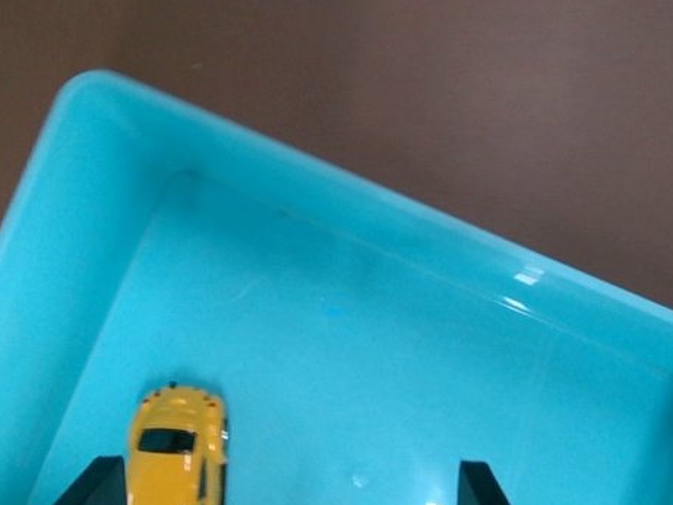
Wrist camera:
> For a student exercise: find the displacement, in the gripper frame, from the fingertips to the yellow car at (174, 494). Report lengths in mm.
61 to the left, 54 down, 88 forward
